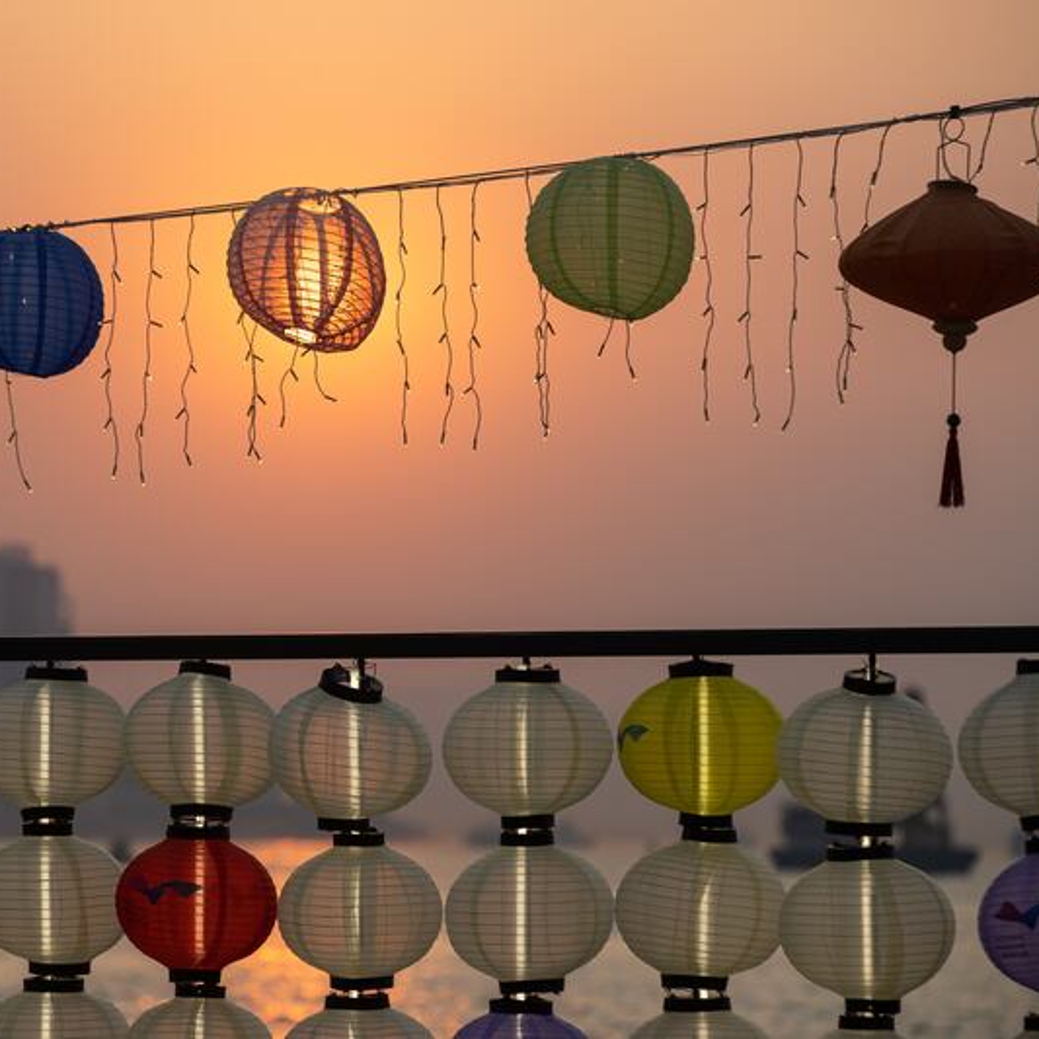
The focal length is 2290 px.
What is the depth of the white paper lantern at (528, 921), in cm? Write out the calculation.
Endpoints: (444, 913), (612, 913)
True size ~ 30.7 cm
Size in pixels = 612 - 444 = 168 px
Distance = focal length * true size / size in pixels = 2290 * 30.7 / 168 = 418.5 cm
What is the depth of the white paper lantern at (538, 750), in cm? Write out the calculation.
Endpoints: (442, 741), (614, 741)
True size ~ 31.6 cm
Size in pixels = 614 - 442 = 172 px
Distance = focal length * true size / size in pixels = 2290 * 31.6 / 172 = 420.7 cm
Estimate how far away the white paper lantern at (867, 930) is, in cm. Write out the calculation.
Endpoints: (780, 927), (956, 927)
True size ~ 30.2 cm
Size in pixels = 956 - 780 = 176 px
Distance = focal length * true size / size in pixels = 2290 * 30.2 / 176 = 392.9 cm
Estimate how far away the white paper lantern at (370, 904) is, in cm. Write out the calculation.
Endpoints: (277, 912), (442, 912)
True size ~ 30.5 cm
Size in pixels = 442 - 277 = 165 px
Distance = focal length * true size / size in pixels = 2290 * 30.5 / 165 = 423.3 cm
